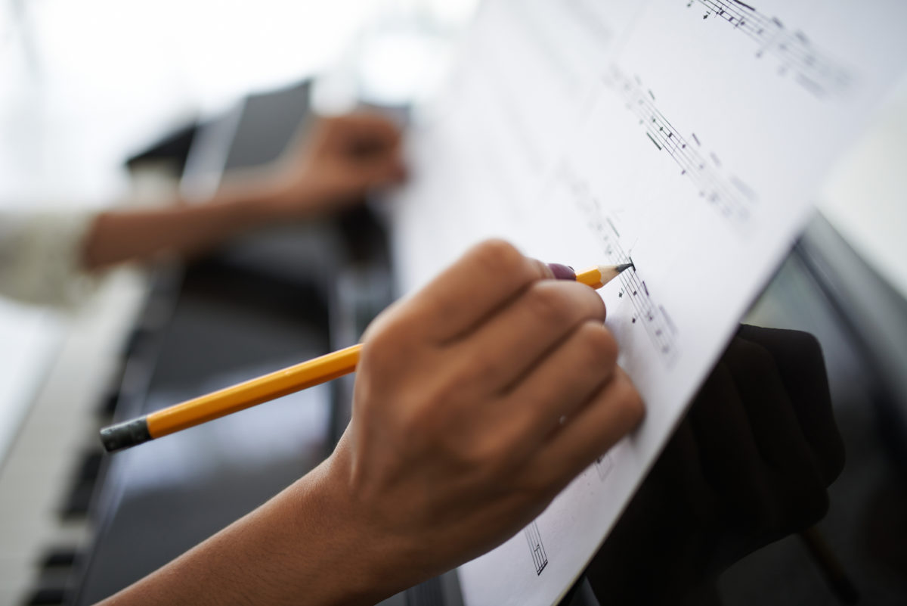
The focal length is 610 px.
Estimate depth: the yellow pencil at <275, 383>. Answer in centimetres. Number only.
19.2
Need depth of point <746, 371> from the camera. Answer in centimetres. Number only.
16.8
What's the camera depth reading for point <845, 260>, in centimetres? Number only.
17.5
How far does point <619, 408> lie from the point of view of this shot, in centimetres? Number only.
16.0
